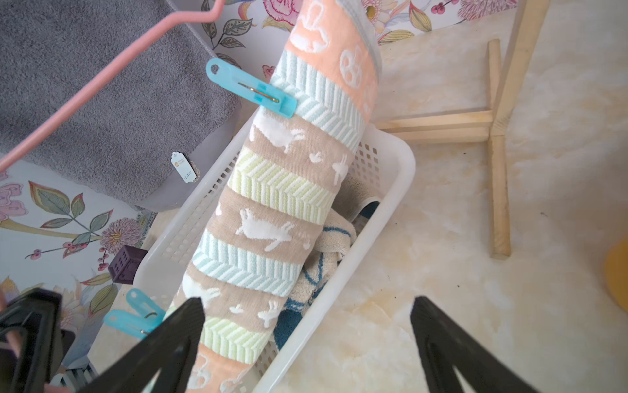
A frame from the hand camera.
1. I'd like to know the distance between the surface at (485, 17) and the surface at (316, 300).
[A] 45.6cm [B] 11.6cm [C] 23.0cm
A
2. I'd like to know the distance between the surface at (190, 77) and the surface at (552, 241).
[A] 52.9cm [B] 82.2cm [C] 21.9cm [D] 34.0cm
A
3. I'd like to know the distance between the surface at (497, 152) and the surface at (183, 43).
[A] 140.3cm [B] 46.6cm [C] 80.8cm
B
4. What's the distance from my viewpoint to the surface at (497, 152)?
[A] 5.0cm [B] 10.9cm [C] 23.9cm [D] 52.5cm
C
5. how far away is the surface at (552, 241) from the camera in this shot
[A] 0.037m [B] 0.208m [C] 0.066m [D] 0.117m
B
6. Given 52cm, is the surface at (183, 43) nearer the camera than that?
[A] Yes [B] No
A
